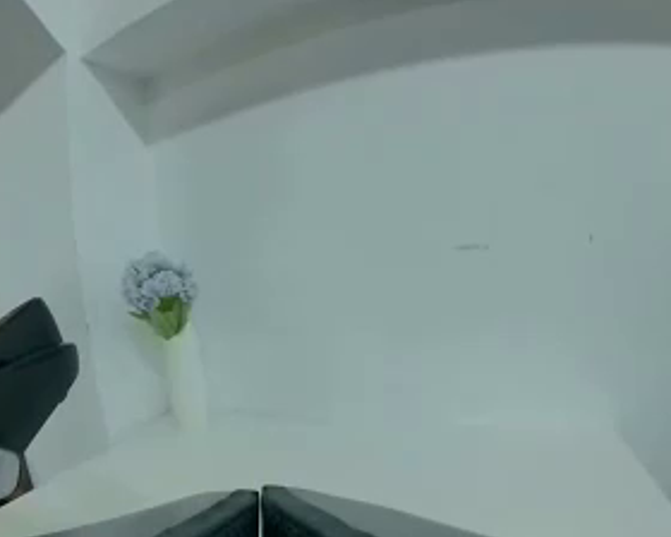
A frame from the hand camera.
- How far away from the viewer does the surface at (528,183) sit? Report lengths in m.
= 0.508
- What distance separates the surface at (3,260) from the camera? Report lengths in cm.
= 57.7
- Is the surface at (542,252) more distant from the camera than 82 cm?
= No
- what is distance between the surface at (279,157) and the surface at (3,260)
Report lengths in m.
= 0.625
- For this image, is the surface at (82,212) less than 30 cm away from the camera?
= No
